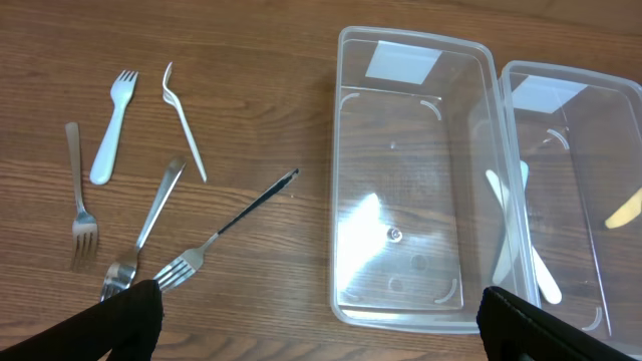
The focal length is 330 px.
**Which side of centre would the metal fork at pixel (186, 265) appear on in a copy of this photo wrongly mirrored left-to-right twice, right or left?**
left

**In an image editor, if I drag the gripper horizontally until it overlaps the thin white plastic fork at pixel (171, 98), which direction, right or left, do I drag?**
left

